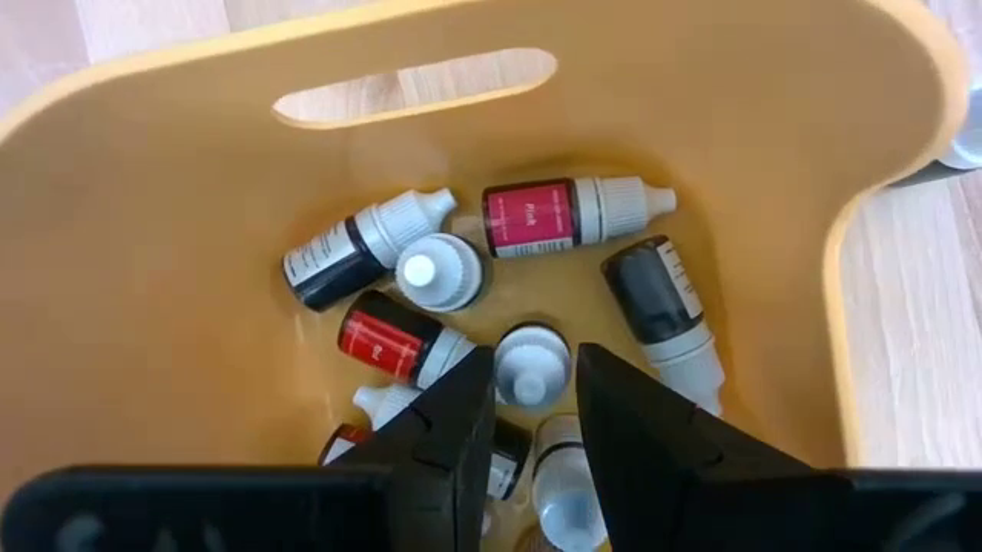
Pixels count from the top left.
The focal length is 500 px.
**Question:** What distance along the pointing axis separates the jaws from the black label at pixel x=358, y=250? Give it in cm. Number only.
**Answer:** 2.7

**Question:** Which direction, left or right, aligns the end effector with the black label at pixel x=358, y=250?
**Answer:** left

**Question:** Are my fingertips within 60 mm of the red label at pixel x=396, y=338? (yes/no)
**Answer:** Yes

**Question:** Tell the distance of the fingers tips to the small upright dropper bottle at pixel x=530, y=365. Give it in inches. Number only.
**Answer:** 0.1

